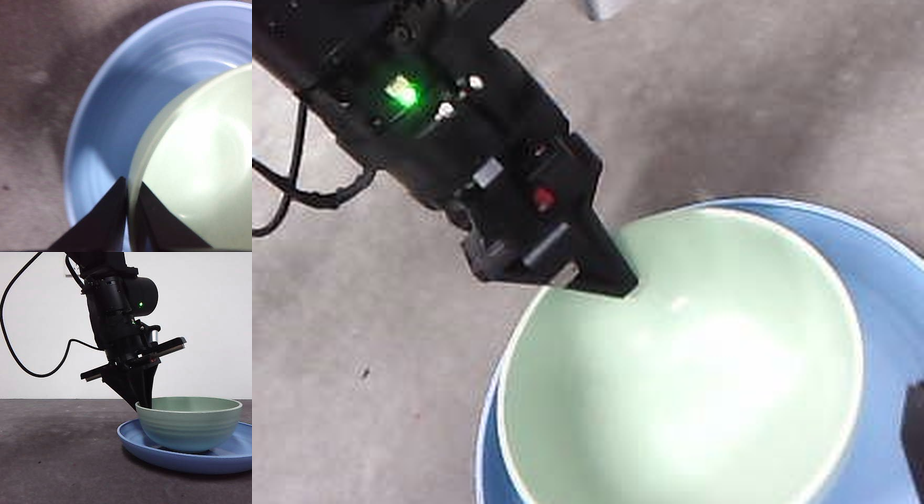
(1) quick check: the bowl at pixel column 685, row 390 left or right of the tool tip
Solution: right
